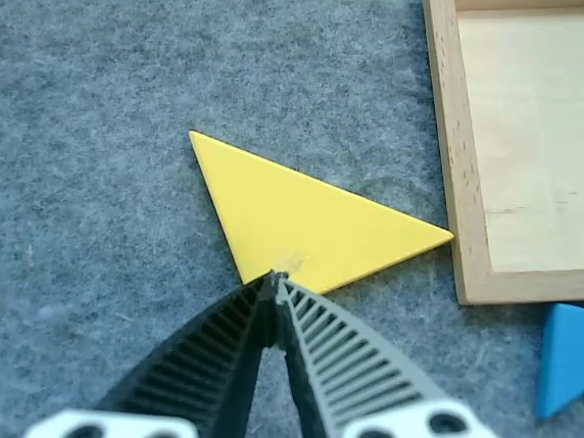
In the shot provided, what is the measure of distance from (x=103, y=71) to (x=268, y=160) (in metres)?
0.075

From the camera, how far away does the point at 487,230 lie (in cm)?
15.0

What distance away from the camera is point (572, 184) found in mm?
154

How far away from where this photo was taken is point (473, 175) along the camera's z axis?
5.90 inches

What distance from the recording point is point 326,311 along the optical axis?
105 millimetres

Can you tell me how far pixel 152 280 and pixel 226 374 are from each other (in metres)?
0.073

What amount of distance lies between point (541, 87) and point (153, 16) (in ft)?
0.483

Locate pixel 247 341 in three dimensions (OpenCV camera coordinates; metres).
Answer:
(-0.009, 0.026, 0.099)

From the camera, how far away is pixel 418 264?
5.89 inches

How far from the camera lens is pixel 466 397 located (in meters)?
0.139

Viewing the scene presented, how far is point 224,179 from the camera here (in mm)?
150

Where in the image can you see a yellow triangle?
(304, 222)

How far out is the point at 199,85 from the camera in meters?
0.171

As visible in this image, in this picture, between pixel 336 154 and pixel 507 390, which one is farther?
pixel 336 154

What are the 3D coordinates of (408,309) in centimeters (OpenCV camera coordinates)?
(3.7, 2.9, 14.6)

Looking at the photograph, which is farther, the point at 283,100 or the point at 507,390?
the point at 283,100

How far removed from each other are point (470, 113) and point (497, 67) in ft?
0.086
